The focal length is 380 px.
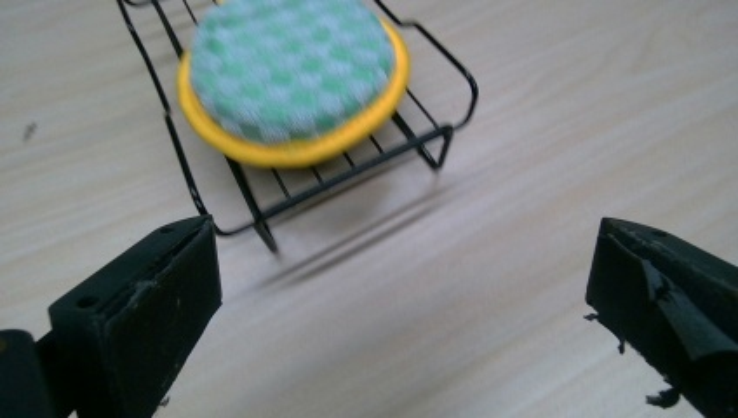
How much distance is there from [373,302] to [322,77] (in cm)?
11.4

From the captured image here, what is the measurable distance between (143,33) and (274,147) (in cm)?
20.1

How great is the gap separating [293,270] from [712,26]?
0.362 meters

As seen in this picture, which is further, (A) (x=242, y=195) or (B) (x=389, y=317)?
(A) (x=242, y=195)

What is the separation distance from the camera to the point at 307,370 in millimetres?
181

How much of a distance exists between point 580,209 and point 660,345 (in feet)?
0.548

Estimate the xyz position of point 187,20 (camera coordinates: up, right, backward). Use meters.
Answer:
(0.149, -0.144, -0.296)

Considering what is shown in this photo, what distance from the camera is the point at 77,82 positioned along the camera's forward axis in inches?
10.40

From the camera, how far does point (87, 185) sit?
226 millimetres

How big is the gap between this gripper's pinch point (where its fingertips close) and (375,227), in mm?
102

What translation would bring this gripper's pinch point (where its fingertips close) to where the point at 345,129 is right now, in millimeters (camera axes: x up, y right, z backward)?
(45, -21, -64)

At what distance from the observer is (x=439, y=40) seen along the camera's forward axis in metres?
0.283

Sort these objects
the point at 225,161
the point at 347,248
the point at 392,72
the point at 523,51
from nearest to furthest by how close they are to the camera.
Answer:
1. the point at 392,72
2. the point at 347,248
3. the point at 225,161
4. the point at 523,51

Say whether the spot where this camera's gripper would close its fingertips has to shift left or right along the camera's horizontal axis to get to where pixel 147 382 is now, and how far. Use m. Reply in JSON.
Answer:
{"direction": "left", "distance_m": 0.047}

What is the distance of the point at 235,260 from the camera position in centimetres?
20.6

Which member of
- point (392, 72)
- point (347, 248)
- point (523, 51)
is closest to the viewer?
point (392, 72)

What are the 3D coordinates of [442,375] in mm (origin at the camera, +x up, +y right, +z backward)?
(-79, 35, -180)

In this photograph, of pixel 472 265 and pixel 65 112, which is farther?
pixel 65 112

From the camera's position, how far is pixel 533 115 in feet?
0.823

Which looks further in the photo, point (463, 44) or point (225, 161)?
point (463, 44)

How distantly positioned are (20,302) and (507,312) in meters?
0.251

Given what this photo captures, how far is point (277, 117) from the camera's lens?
0.171m

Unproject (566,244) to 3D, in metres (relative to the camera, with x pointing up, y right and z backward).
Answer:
(-0.020, 0.110, -0.210)

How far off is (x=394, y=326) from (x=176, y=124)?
0.189 metres

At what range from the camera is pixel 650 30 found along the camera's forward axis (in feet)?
0.946

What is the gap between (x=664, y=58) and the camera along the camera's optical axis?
0.275 metres

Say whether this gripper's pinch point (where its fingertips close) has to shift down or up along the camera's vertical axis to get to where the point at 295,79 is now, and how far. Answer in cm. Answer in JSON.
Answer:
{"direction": "up", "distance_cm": 6.9}
